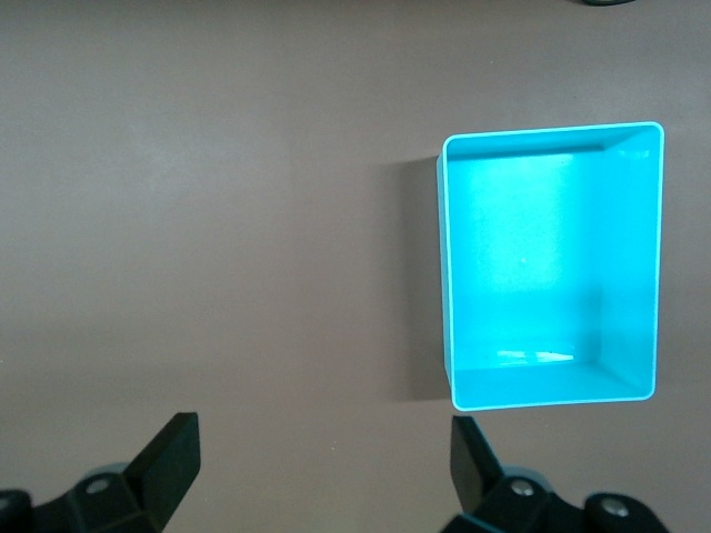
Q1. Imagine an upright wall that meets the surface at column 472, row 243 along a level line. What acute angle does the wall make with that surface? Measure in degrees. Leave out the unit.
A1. 90

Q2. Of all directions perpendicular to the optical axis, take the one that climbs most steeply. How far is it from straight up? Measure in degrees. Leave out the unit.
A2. 82

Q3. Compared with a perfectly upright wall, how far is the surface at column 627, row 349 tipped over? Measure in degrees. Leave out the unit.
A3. 4

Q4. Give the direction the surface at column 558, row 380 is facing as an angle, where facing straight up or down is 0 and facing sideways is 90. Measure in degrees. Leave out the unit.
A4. 88

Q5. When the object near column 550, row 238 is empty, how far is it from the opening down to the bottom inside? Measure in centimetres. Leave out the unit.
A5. 10

